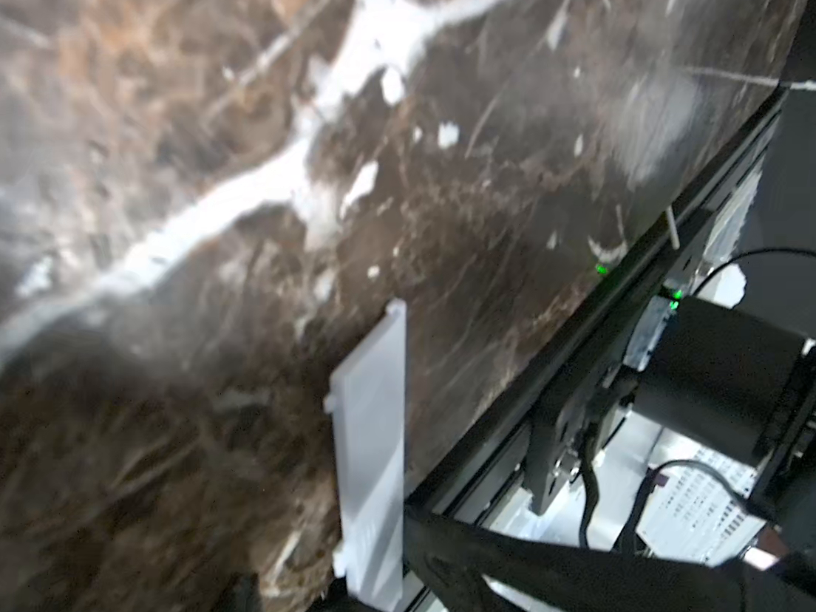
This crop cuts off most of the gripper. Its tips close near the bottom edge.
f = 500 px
my fingertips and the small white plastic cover at (368, 380), less than 0.6 inches apart? (yes/no)
No
